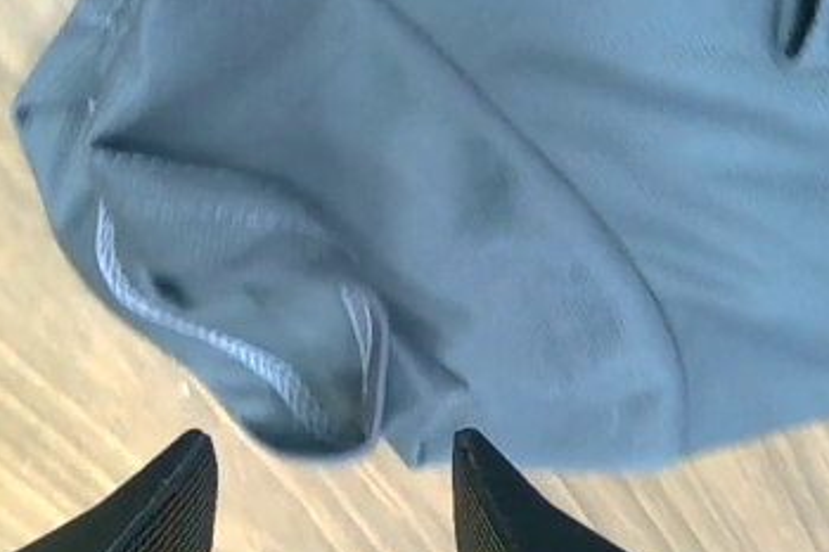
- The dark grey t-shirt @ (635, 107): still ahead of the fingertips after they advance 98 mm in the direction they face?
- nope
- Whether the dark grey t-shirt is to the gripper's right.
- yep
